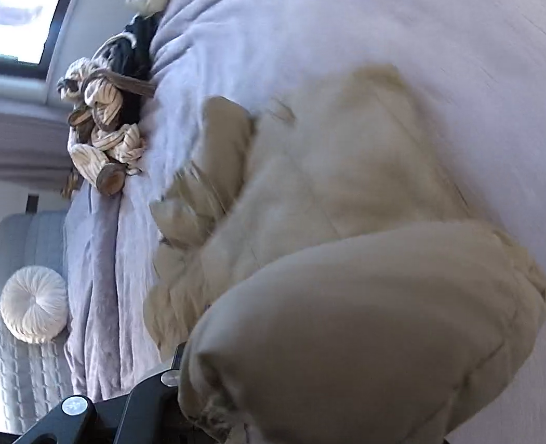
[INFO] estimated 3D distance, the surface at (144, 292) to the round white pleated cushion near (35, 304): 0.878 m
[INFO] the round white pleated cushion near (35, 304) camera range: 1.051 m
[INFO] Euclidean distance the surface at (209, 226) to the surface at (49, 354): 1.249 m
